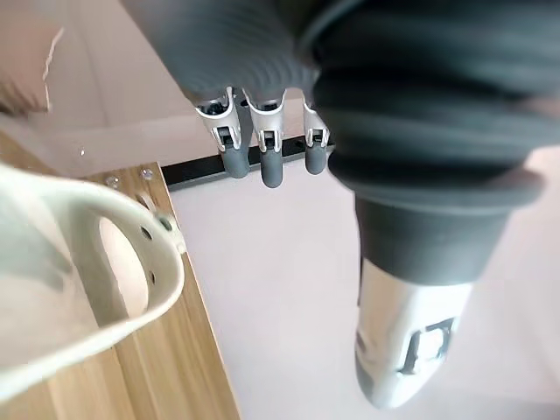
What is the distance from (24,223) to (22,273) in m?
0.020

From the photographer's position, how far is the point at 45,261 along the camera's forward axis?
11.0 cm

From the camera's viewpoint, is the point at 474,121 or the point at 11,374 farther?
the point at 11,374

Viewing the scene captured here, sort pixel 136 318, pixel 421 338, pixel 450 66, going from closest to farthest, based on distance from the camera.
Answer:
pixel 450 66, pixel 421 338, pixel 136 318

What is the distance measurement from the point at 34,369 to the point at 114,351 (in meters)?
0.124

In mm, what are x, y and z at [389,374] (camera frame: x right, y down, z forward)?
(28, 42, 71)

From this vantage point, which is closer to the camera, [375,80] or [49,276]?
[375,80]

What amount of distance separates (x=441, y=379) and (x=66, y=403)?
1.330ft

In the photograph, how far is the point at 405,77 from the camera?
4.3 cm

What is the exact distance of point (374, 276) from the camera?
6.3 centimetres

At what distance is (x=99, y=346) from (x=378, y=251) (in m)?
0.130

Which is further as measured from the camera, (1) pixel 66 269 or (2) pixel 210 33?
(1) pixel 66 269

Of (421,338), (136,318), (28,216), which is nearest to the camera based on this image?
(421,338)

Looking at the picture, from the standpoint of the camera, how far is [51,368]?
95mm

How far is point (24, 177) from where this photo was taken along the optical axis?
3.80 inches

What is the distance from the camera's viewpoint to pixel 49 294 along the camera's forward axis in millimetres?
109

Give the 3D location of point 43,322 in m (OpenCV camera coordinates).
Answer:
(-0.096, 0.041, 0.103)

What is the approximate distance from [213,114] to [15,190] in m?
0.077

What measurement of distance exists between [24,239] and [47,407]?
3.87 inches

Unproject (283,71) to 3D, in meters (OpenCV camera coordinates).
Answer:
(-0.001, -0.034, 0.062)

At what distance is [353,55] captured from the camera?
4.3 centimetres

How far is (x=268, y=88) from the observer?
0.238ft

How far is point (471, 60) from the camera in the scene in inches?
1.52
